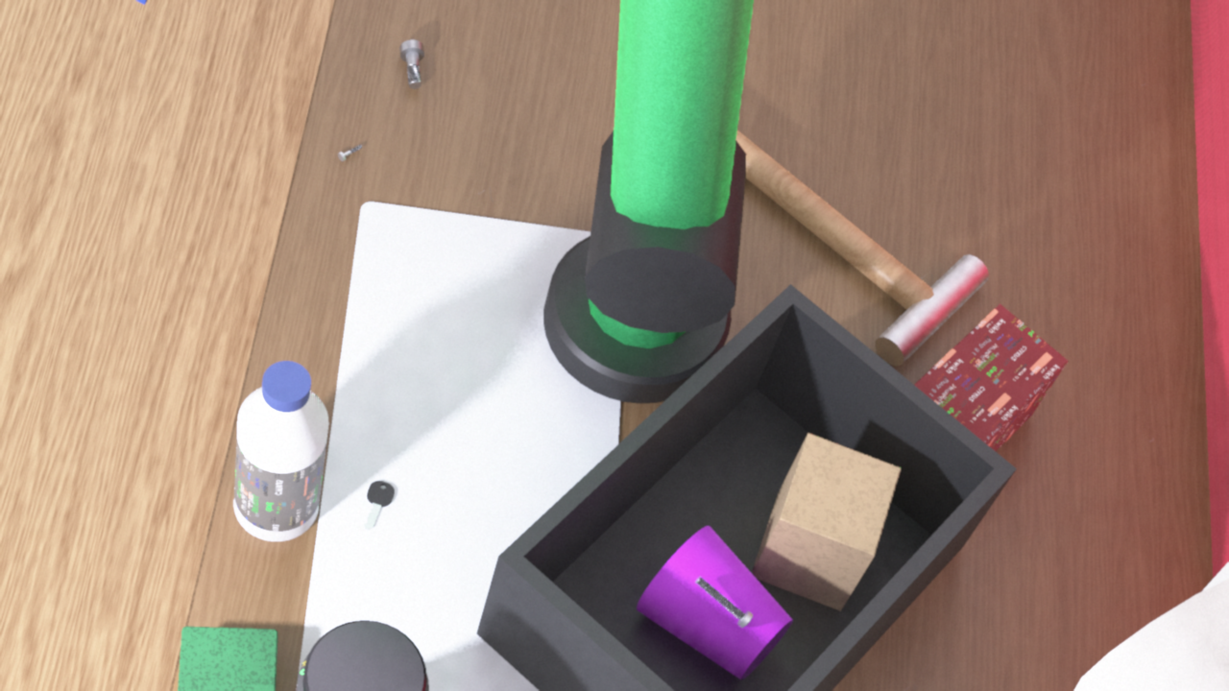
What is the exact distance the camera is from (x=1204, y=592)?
91.0 cm

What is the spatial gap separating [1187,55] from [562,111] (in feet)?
1.807

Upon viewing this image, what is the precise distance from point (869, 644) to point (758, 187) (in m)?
0.397

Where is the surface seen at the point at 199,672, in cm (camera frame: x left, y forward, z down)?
(26.3, 139.6, 20.7)

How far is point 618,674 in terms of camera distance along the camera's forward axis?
1.365 m

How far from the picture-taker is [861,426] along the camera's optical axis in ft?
5.095

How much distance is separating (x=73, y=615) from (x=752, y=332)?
106.9 cm

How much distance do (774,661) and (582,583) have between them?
0.142 metres

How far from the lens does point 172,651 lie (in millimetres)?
2290

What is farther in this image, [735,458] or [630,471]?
[735,458]

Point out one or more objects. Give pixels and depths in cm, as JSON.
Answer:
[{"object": "bolt", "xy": [413, 59], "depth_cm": 171.0}, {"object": "key", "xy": [377, 500], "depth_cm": 151.7}]

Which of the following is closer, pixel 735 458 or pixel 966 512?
pixel 966 512

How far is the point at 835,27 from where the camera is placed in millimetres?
1820

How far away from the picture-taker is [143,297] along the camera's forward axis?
250.4 centimetres

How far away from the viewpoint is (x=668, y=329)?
1.526 metres

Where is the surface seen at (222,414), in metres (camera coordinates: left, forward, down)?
(0.435, 2.444, 0.076)

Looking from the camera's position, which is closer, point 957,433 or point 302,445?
point 302,445

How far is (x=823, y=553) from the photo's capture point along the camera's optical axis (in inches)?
58.15
